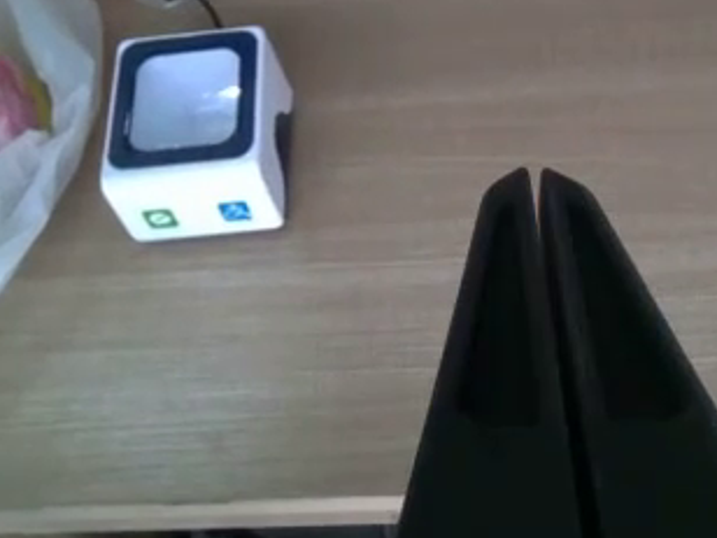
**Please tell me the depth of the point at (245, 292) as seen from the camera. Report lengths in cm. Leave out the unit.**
44.8

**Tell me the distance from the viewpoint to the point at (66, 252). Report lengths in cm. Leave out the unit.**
48.2

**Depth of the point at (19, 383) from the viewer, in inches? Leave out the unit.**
17.5

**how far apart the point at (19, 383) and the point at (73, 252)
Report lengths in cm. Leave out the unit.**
8.2

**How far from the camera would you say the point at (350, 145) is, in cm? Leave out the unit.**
48.7

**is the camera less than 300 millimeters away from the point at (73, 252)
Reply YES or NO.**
NO

